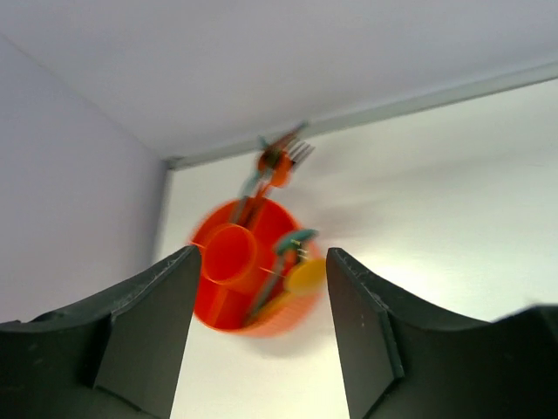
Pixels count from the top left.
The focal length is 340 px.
Question: Quick one: fingertip distance to the gold spoon located at (305, 276)? Roughly is fine. Reply in plain English.
Answer: Around 19 centimetres, I'd say.

Question: The teal fork located at (288, 249) within 38 centimetres of the fingers' ends?
Answer: Yes

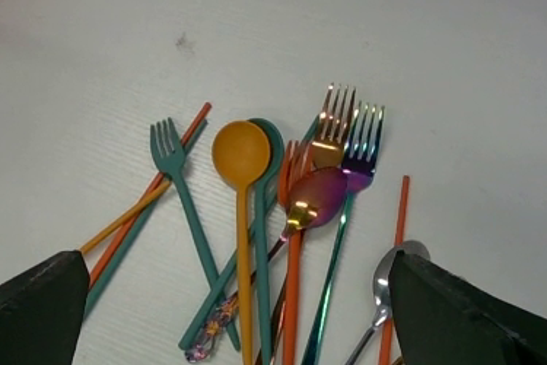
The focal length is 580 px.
Question: Quick one: fingertip distance to the pink spoon located at (315, 194)? Roughly is fine. Reply in plain English.
Answer: Around 24 centimetres, I'd say.

Question: The teal fork located at (168, 149) within 40 centimetres of the fingers' ends?
Answer: Yes

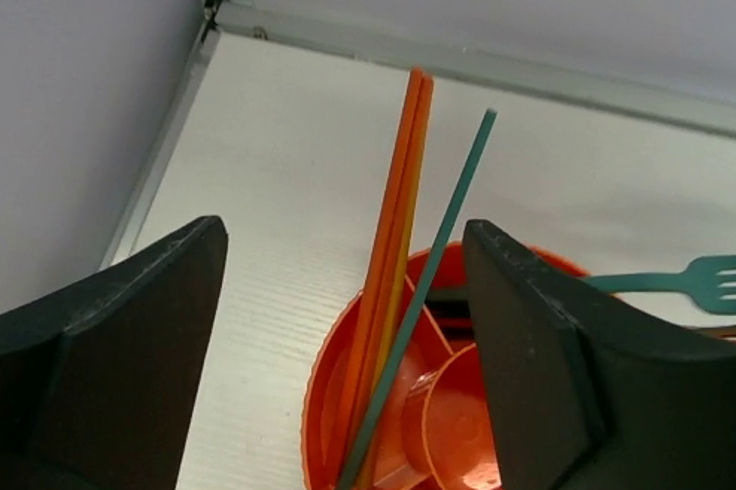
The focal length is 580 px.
Question: Quick one: fingertip distance to the cup located at (319, 408)? Roughly is fine. Reply in plain English.
Answer: Around 11 centimetres, I'd say.

